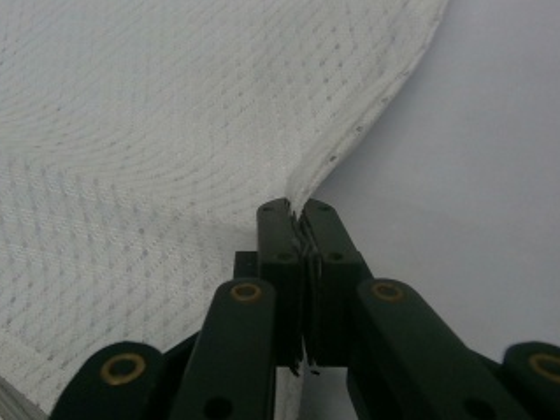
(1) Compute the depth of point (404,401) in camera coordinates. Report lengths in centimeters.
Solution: 5.3
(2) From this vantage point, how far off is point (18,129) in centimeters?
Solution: 17.0
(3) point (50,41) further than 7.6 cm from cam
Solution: yes
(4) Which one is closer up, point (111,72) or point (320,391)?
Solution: point (320,391)
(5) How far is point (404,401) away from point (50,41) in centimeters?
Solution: 22.1
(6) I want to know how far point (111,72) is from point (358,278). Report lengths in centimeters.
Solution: 15.9
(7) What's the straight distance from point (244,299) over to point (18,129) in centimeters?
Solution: 16.2
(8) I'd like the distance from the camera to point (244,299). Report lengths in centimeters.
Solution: 7.0
